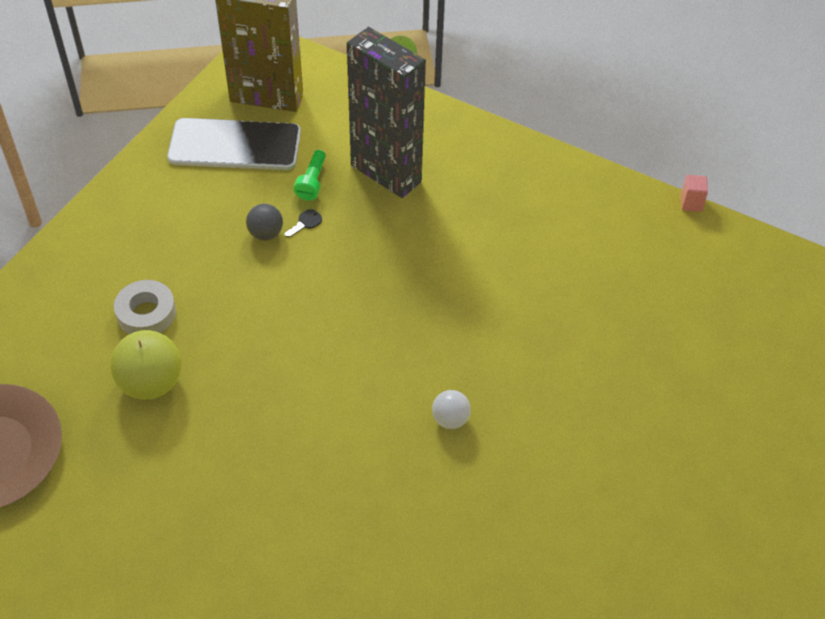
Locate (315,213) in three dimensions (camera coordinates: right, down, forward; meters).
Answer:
(-0.115, -0.114, 1.399)

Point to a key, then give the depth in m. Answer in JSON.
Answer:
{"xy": [306, 221], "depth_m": 1.392}

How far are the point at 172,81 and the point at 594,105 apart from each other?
3.367ft

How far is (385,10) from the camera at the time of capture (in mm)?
3045

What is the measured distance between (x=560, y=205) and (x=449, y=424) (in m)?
0.35

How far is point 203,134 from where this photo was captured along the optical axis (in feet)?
4.82

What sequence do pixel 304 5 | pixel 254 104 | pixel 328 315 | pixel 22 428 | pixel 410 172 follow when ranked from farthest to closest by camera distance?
pixel 304 5 > pixel 254 104 > pixel 410 172 > pixel 328 315 > pixel 22 428

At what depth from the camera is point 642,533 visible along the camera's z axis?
1.16m

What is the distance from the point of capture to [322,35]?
9.776 feet

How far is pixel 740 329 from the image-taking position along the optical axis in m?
1.31

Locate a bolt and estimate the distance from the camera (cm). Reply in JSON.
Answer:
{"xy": [309, 180], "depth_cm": 139.5}

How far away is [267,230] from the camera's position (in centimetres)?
134.8

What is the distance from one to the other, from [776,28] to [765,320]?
1936mm

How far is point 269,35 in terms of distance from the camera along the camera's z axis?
4.637ft

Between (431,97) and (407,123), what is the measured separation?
0.701ft

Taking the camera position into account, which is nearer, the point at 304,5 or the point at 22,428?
the point at 22,428

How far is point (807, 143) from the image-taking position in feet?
9.11

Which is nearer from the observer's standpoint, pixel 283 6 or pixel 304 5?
pixel 283 6

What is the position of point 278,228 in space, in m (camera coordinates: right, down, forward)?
(-0.154, -0.093, 1.356)
